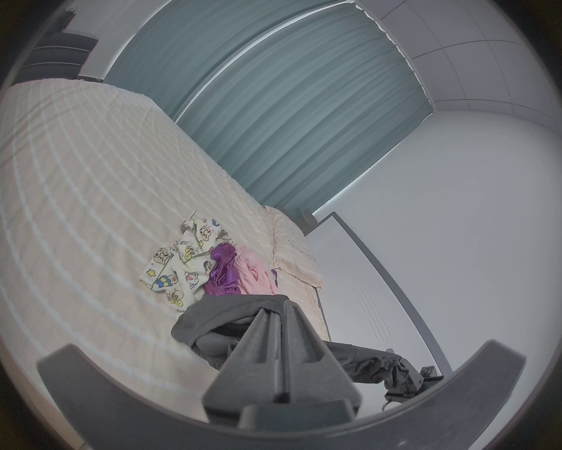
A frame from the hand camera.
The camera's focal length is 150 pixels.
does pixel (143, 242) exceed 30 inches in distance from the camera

No

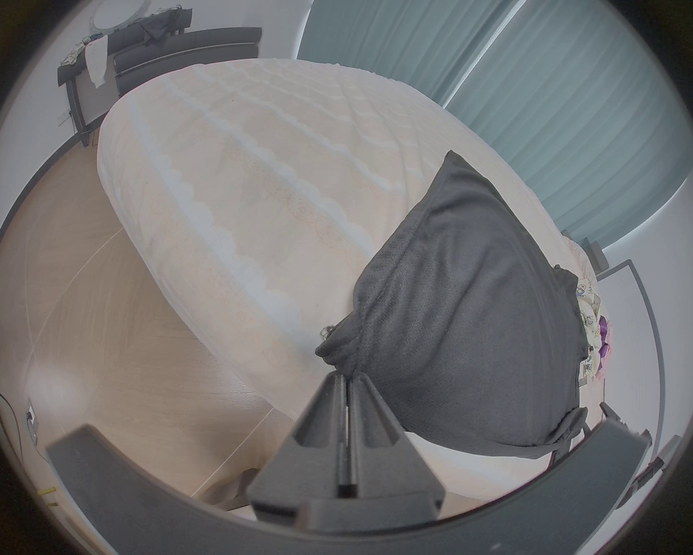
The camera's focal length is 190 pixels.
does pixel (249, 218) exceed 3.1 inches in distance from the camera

Yes

